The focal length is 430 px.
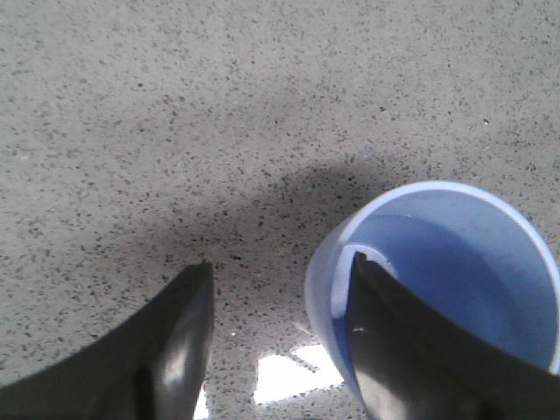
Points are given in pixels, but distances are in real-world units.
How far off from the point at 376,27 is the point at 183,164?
5.68 inches

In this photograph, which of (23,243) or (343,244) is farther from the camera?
(23,243)

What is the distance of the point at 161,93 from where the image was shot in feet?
0.804

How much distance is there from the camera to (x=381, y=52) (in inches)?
10.33

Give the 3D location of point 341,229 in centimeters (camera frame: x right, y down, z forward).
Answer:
(2.0, 1.3, 14.0)

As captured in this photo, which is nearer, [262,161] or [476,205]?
[476,205]

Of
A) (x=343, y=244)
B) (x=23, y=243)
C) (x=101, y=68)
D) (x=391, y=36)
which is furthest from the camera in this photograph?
(x=391, y=36)

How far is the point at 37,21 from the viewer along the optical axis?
24.6 centimetres

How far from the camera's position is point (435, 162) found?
252 millimetres

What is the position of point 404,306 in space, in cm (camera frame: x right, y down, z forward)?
(2.6, 2.4, 9.0)

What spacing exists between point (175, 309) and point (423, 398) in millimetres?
50

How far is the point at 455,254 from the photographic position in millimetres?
179

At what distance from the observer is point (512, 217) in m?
0.139

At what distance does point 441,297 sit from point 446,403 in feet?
0.452

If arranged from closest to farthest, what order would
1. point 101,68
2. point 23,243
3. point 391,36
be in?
point 23,243
point 101,68
point 391,36

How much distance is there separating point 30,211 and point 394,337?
0.685ft

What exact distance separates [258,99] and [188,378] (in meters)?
0.184

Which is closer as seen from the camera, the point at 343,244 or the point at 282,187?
the point at 343,244

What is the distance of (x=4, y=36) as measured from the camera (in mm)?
243

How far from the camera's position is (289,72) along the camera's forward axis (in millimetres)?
255

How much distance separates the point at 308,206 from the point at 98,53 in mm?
147

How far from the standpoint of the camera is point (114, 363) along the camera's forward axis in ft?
0.230

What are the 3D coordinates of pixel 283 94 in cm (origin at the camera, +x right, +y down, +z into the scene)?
(0.2, -5.6, 25.2)
